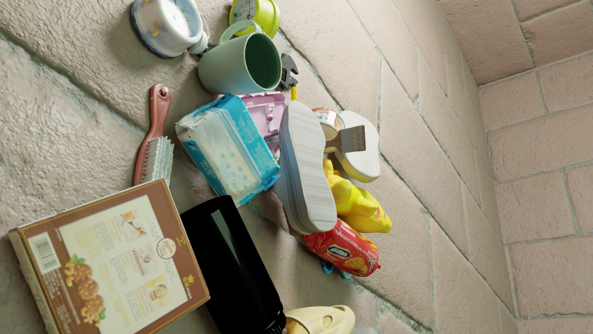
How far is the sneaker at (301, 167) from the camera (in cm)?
69.7
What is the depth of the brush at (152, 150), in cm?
52.6
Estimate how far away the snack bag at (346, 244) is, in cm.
77.5
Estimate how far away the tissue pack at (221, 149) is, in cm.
57.2
